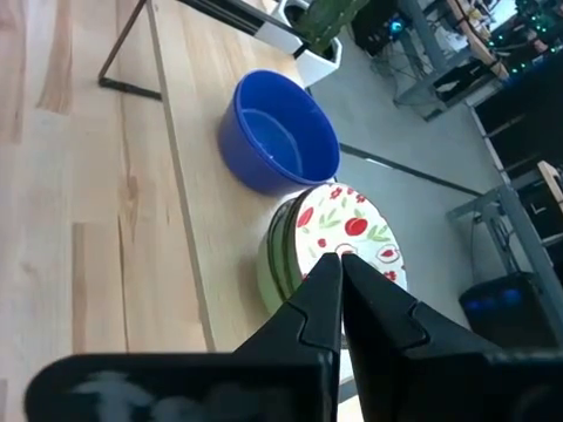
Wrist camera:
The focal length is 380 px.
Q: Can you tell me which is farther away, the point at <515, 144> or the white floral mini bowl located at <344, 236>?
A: the point at <515, 144>
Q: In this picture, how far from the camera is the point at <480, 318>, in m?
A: approx. 2.483 m
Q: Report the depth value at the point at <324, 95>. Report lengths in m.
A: approx. 2.564 m
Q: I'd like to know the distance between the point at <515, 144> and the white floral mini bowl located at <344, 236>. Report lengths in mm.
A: approx. 4610 mm
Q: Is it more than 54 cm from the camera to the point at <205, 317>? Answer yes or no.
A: no
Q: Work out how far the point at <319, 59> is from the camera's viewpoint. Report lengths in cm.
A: approx. 58.7 cm
